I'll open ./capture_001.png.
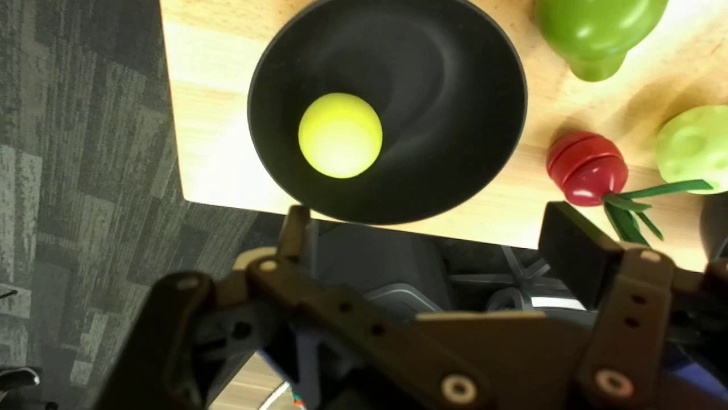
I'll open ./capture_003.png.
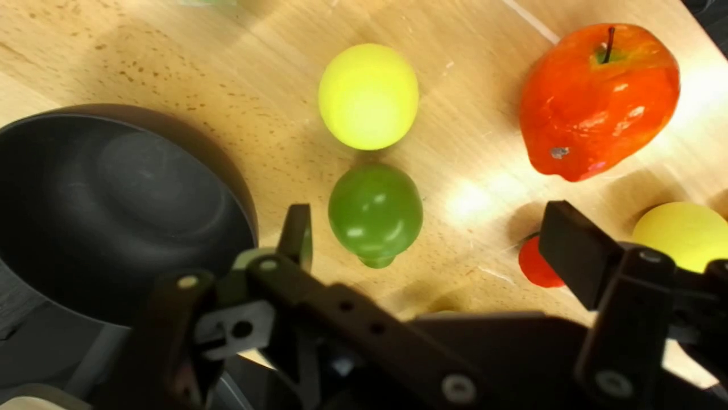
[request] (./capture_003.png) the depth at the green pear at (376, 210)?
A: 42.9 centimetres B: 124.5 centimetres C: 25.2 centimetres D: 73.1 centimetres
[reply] C
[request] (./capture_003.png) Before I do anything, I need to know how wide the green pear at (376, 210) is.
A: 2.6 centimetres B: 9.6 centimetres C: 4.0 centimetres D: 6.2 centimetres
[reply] D
